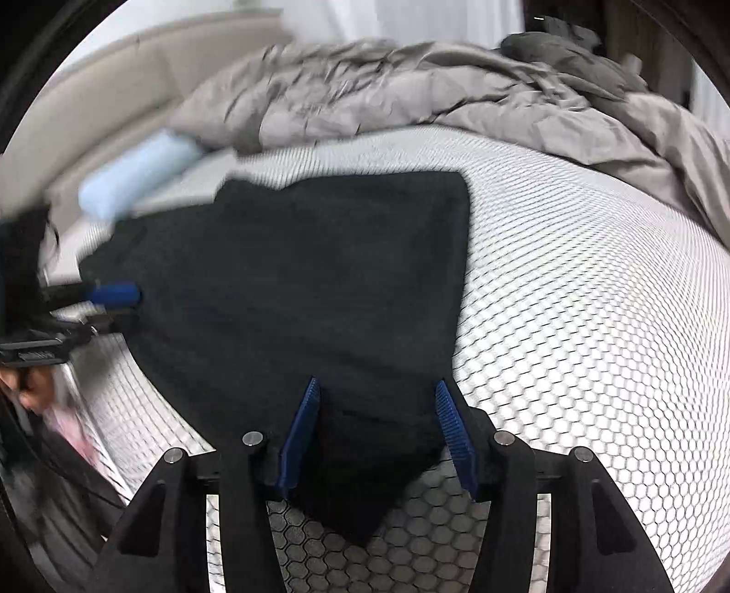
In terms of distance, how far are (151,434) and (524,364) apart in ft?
0.807

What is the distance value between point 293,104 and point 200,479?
726 millimetres

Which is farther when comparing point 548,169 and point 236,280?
point 548,169

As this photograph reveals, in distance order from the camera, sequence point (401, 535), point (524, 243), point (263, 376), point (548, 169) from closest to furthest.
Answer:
1. point (401, 535)
2. point (263, 376)
3. point (524, 243)
4. point (548, 169)

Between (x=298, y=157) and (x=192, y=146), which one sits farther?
(x=192, y=146)

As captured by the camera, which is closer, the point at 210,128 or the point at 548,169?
the point at 548,169

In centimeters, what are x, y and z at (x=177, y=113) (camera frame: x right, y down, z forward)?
(-59.0, -58.2, 58.1)

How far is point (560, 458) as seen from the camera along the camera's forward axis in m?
0.057

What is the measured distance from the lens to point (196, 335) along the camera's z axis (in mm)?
169

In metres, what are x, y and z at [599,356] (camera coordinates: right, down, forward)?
(0.153, 0.037, 0.131)

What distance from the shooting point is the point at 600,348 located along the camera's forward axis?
5.28 inches

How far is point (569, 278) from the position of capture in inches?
7.00

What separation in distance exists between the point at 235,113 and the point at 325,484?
85.6 cm

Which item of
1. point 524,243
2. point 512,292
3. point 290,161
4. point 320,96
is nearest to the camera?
point 512,292

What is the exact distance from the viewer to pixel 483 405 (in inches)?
5.09

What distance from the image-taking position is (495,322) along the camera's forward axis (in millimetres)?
164

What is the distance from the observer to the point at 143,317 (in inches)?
7.50

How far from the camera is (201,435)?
124 mm

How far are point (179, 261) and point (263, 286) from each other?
0.128 m

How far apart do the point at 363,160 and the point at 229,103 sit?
569 millimetres

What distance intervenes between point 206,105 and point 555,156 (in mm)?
908

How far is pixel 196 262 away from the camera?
218mm

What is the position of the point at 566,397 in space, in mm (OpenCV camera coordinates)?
(115, 56, 121)
